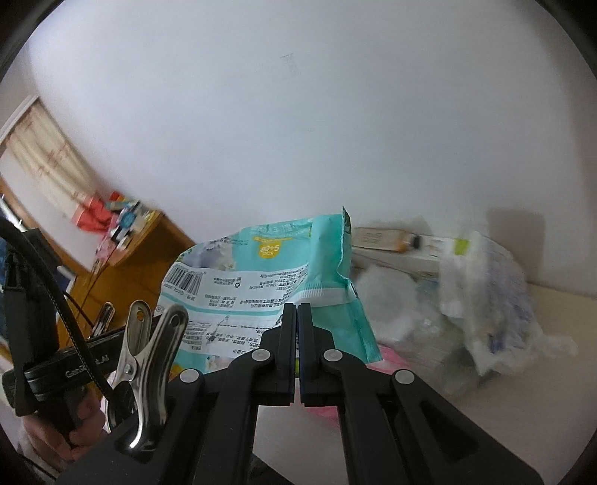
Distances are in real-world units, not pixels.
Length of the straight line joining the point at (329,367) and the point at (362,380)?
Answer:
I'd say 1.4 cm.
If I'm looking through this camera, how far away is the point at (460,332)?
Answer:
Depth: 26.0 cm.
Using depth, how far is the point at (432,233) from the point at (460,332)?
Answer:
The distance is about 15.4 cm.
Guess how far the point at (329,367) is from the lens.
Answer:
It's about 7.4 cm away.
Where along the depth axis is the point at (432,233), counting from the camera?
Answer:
Its depth is about 29.3 cm.
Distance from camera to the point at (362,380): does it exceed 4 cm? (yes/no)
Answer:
yes
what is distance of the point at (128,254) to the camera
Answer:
Around 102.0 cm.
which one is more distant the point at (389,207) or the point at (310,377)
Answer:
The point at (389,207) is more distant.
